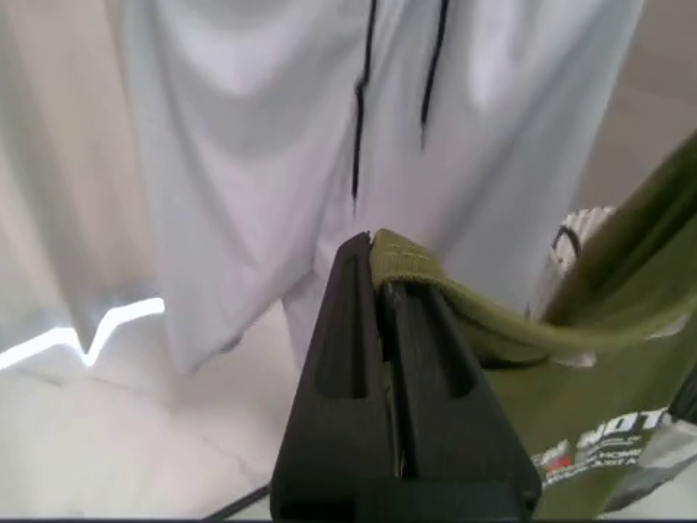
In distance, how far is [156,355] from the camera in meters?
1.13

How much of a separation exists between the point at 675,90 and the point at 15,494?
5.938 ft

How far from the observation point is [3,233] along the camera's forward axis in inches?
38.09

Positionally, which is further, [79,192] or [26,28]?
[79,192]

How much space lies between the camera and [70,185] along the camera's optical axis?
99.2 centimetres

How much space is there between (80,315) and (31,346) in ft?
0.47

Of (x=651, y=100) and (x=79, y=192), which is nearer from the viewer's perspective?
(x=79, y=192)

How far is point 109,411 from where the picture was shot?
1002 mm

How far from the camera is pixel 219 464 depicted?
0.93m

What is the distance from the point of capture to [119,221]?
1105mm

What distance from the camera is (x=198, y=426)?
0.99m

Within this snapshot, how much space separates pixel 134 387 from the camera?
1.06 m

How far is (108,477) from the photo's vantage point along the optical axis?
89.2 centimetres

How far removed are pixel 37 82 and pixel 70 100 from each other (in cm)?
6.4

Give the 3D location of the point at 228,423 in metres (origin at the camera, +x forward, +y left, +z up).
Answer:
(1.004, 0.259, -0.350)

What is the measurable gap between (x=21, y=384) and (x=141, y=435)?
330 millimetres

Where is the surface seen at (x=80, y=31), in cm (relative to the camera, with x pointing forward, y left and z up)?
(84.6, 49.4, 42.5)

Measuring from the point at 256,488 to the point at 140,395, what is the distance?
1.155 feet

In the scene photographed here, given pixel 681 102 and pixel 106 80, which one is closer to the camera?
pixel 106 80

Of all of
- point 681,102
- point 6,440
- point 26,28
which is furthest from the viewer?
point 681,102

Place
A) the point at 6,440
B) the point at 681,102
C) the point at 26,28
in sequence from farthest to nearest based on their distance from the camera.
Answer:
the point at 681,102 > the point at 6,440 > the point at 26,28

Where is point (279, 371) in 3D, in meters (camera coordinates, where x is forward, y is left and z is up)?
(1.127, 0.167, -0.265)

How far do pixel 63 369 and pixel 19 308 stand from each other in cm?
17.8
